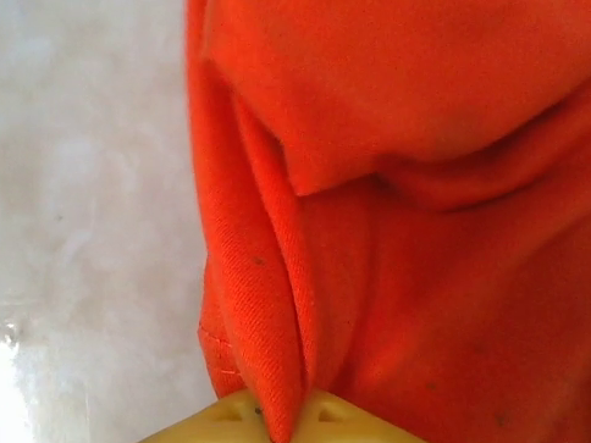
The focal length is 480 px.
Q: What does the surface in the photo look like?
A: Pale grey-white, smooth and slightly shiny
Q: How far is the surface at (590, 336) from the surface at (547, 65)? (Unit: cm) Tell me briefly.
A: Roughly 6.9cm in a straight line.
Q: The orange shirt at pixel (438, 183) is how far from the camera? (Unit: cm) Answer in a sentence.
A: The camera is 12.7cm from the orange shirt at pixel (438, 183).
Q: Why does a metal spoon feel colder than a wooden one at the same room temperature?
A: Metal conducts heat away from your hand faster than wood does.
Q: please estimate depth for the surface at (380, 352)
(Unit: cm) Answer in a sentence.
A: The surface at (380, 352) sits about 11.4cm away.
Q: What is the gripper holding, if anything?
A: The gripper is pinching a fold of the red-orange fabric between its fingers.
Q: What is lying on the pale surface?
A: A crumpled red-orange cloth is lying on the pale surface.
